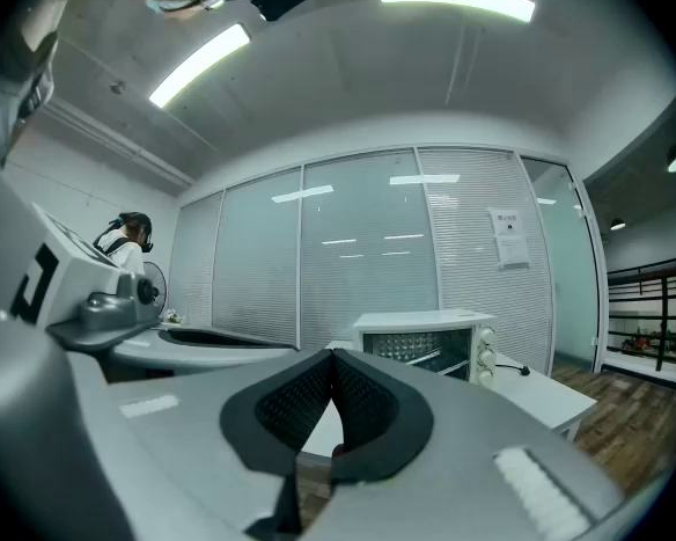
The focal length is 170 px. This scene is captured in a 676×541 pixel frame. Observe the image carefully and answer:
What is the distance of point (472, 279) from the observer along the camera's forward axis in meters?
1.086

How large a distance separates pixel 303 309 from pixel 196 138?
9.017 feet

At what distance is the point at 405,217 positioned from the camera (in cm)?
126.1

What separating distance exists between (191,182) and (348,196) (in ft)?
8.097

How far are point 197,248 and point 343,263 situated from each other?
184.9 cm

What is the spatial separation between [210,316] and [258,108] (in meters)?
2.556

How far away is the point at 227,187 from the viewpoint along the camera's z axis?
1.767m

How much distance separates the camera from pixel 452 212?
1.171 meters

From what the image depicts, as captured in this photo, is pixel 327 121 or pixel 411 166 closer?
pixel 411 166

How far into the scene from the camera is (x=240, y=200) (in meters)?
1.698

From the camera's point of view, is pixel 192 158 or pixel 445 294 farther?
pixel 192 158

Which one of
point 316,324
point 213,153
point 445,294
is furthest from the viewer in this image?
point 213,153

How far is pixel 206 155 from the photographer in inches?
78.11

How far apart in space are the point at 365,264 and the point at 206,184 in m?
2.375

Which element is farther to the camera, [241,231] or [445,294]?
[241,231]

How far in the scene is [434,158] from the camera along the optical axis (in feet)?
4.077

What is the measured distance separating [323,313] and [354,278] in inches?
14.27

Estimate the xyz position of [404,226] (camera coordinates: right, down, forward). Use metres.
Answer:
(0.504, -0.330, 1.256)

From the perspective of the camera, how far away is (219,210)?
177.2 cm

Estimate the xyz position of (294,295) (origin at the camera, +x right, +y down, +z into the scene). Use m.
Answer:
(-0.357, 0.211, 1.412)

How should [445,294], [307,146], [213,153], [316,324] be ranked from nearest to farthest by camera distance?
[445,294] < [316,324] < [307,146] < [213,153]

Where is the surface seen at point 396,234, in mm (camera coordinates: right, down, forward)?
(440, -268, 1265)

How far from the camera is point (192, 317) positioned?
170.9 centimetres
